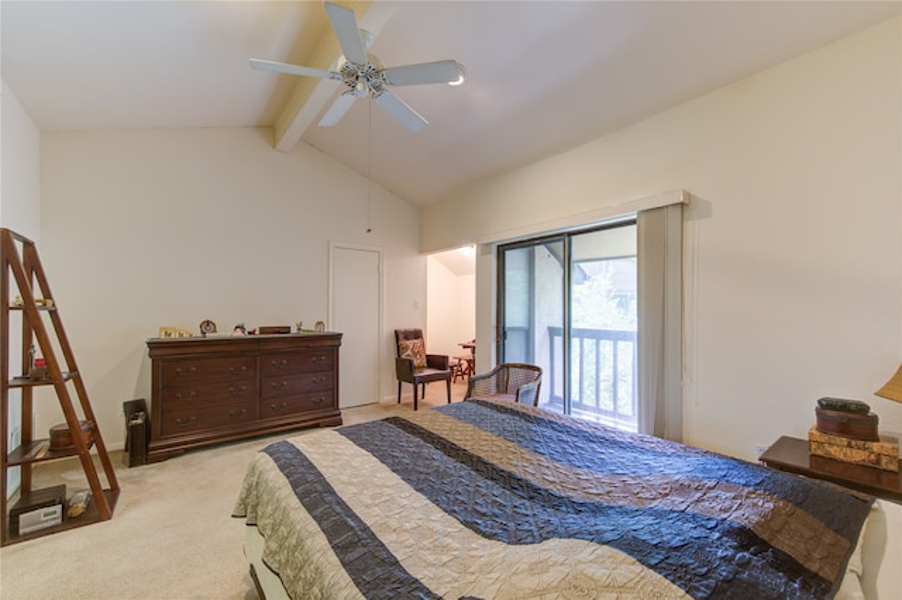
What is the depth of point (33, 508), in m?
2.137
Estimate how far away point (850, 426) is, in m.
1.755
